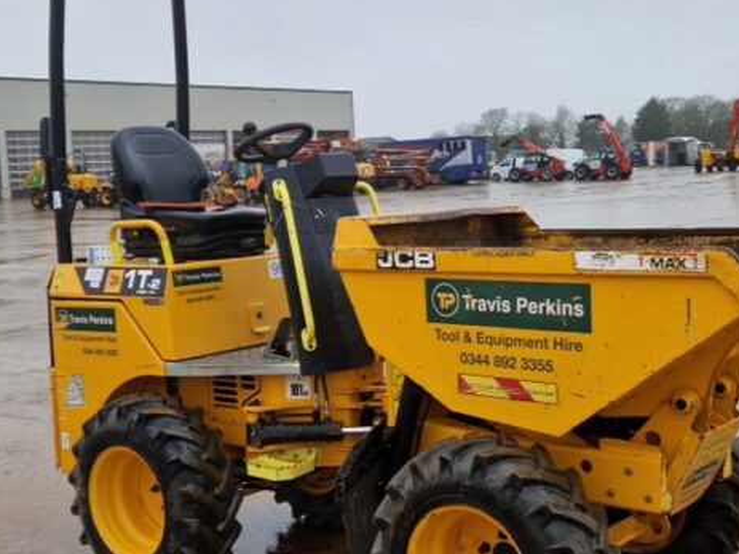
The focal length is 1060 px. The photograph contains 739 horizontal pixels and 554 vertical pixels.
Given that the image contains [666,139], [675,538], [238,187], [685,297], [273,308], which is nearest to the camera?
[685,297]

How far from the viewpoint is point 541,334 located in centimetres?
322

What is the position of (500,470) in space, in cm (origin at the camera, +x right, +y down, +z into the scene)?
(40, 59, 322)

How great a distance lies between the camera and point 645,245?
4104mm

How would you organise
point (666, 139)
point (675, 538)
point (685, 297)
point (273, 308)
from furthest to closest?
point (666, 139)
point (273, 308)
point (675, 538)
point (685, 297)

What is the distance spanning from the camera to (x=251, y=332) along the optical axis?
474 centimetres

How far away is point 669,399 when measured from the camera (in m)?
3.27

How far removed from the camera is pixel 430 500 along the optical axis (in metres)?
3.35

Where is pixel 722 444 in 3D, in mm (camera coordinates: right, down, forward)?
(1166, 554, 3497)

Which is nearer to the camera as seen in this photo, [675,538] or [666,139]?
[675,538]

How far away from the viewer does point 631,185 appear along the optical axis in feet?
142

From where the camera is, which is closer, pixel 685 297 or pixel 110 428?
pixel 685 297

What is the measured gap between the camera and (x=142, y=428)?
4.27 meters

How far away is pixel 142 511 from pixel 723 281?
111 inches

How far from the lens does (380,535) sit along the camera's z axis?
3.48 meters

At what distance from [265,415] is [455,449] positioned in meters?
1.23

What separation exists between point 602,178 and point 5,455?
48.1 meters

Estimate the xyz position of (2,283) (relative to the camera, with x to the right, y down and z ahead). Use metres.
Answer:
(-5.77, 0.10, 16.82)

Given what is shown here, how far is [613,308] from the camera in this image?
306 cm

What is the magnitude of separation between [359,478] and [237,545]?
1.47 metres

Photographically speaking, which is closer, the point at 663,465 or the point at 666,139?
the point at 663,465

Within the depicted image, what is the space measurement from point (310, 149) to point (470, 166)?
9.67m

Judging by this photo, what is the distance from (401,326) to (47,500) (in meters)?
3.24
